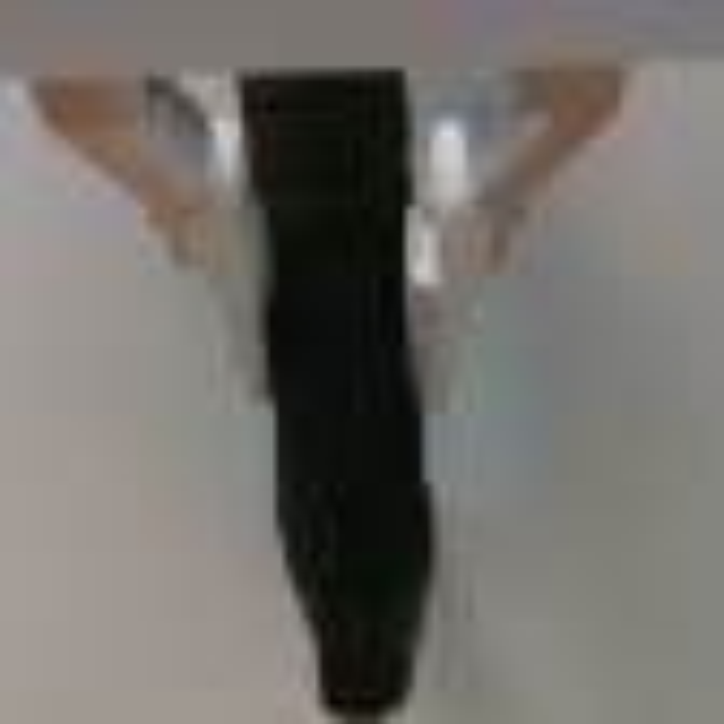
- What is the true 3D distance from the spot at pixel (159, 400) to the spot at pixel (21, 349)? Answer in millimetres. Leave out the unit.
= 42
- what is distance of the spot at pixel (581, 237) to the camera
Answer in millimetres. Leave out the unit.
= 260
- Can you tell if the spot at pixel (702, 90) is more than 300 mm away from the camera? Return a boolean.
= False
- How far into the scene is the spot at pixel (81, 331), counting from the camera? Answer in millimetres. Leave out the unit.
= 264
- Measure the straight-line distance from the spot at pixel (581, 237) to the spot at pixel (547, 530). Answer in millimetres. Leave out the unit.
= 86
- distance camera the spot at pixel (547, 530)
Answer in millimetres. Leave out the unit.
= 268
